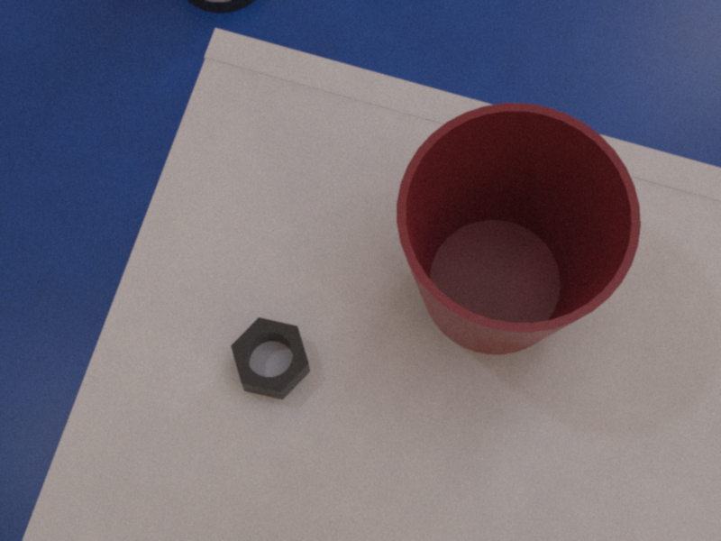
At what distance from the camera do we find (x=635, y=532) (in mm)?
457

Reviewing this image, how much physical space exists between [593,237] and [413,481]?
0.110 m

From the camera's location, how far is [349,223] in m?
0.493

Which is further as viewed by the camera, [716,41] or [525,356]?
[716,41]

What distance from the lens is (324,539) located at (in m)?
0.456

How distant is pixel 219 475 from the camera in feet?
1.519

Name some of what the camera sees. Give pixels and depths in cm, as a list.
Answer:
- nut (260,336): 46.9 cm

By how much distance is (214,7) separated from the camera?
824mm

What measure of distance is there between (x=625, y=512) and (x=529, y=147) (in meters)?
0.137

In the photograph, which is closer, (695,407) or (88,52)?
(695,407)

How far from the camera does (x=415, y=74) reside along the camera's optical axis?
32.17 inches

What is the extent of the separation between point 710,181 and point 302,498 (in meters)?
0.202

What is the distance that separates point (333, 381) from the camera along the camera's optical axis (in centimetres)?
47.4

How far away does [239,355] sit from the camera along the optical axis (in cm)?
46.3

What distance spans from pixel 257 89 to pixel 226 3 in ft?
1.073

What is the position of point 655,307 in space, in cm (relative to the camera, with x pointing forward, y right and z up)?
(48.3, 11.3, -1.4)

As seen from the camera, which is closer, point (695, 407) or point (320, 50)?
point (695, 407)

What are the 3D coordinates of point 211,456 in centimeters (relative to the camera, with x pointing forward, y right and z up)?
(46.5, -5.5, -6.8)
